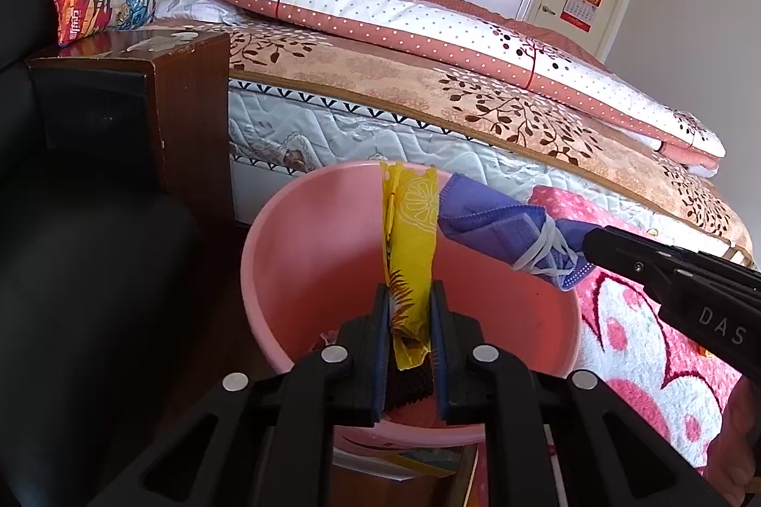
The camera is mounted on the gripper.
> What distance is the dark wooden nightstand from the camera at, in cm? Roughly is fine. Answer in a sentence.
Along the camera's viewing axis, the dark wooden nightstand is 29 cm out.
> What distance is the yellow wrapper from the camera at, in cm? Roughly is fine. Answer in a sentence.
Along the camera's viewing axis, the yellow wrapper is 14 cm out.
> What distance is the pink plastic bucket from the camera at, in cm? Roughly is fine. Answer in a sentence.
Along the camera's viewing axis, the pink plastic bucket is 26 cm out.
> Edge to edge, how wide is the yellow wrapper, in cm? Roughly is fine. Answer in a sentence.
In reality, the yellow wrapper is 2 cm wide.
